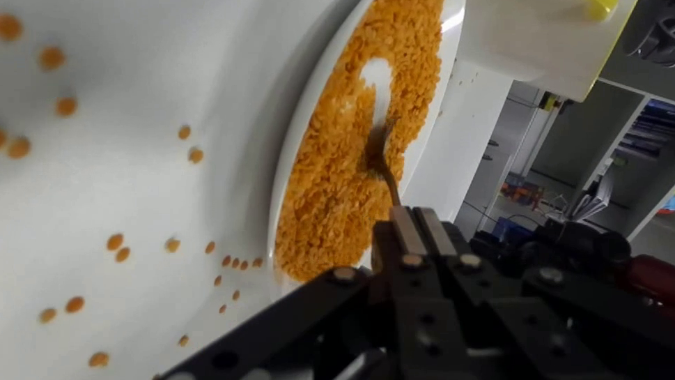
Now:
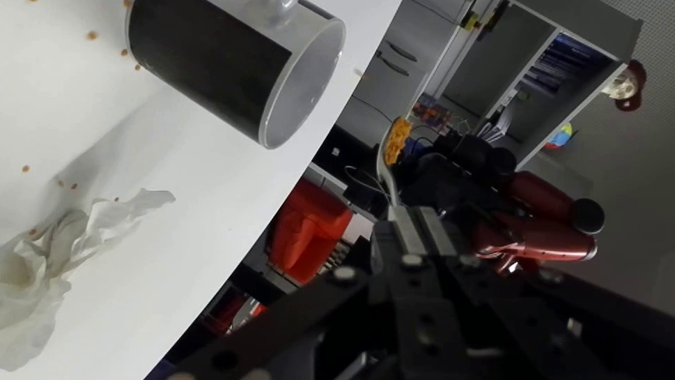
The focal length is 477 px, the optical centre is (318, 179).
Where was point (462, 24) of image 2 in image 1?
[541, 106]
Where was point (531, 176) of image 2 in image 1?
[651, 260]
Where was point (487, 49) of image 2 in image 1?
[571, 122]
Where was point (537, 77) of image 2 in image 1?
[633, 142]
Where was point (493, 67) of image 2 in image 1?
[581, 138]
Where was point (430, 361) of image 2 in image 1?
on the gripper
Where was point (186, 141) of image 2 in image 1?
hidden
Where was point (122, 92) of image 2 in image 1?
out of view
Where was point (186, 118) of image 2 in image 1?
hidden
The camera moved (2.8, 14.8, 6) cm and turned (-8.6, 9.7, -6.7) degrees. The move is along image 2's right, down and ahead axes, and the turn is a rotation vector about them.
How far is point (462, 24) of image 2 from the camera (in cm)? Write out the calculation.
In image 1: (541, 106)
Lens distortion: small
With the camera's turn undone = (541, 106) rotated by (8.6, -9.7, 6.7) degrees = (465, 59)
Shift in y = 59 - 24 = 35 px
Pixels from centre = 59 - 179 = -120 px
Depth = (focal length * move down - pixels from centre * move ahead) / shift = (477 * 14.8 - (-120) * 6) / 35 = (7059.6 - (-720)) / 35 = 7779.6 / 35 = 222.3 cm
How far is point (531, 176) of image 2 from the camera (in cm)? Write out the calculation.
In image 1: (651, 260)
Lens distortion: small
With the camera's turn undone = (651, 260) rotated by (8.6, -9.7, 6.7) degrees = (532, 213)
Shift in y = 213 - 176 = 37 px
Pixels from centre = 213 - 179 = 34 px
Depth = (focal length * move down - pixels from centre * move ahead) / shift = (477 * 14.8 - 34 * 6) / 37 = (7059.6 - 204) / 37 = 6855.6 / 37 = 185.3 cm
